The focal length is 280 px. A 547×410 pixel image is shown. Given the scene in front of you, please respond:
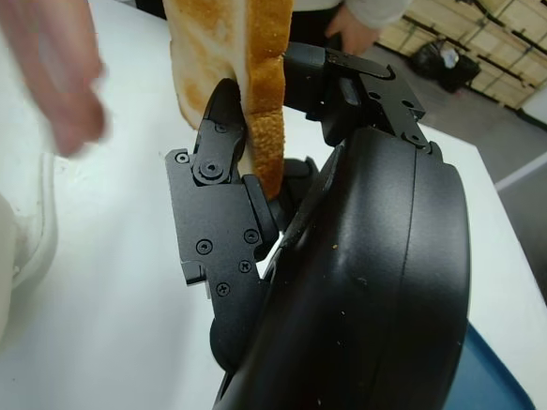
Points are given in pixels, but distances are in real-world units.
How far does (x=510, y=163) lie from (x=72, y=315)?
2201 millimetres

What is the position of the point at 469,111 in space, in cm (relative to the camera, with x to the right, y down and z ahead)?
(134.6, -64.5, 191.8)

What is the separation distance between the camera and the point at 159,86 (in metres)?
0.338

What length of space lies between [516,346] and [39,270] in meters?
0.519

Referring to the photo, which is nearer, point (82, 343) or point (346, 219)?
point (346, 219)

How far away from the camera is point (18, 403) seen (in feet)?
0.548

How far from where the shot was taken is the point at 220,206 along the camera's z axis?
79 millimetres

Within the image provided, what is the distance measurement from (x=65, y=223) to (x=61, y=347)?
9.4 cm

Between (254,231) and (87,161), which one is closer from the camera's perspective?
(254,231)

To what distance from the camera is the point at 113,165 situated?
26.6 cm

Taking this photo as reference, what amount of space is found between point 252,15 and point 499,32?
2.420 metres

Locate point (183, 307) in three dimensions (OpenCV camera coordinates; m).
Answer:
(-0.074, 0.083, 0.232)

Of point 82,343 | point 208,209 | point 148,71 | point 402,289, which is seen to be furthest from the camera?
point 148,71

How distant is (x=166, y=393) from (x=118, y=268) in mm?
99

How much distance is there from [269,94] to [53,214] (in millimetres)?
229

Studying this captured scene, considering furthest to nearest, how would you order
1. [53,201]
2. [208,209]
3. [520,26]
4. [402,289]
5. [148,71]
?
1. [520,26]
2. [148,71]
3. [53,201]
4. [208,209]
5. [402,289]

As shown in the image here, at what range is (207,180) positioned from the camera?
81 millimetres

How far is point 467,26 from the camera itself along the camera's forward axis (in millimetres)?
1763

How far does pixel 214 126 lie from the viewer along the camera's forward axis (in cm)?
9.1

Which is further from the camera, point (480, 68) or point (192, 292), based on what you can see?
point (480, 68)

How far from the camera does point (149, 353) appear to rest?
0.682ft

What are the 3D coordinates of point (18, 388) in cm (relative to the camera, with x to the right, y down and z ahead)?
(-15.9, 11.5, 17.1)

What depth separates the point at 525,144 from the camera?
6.237ft
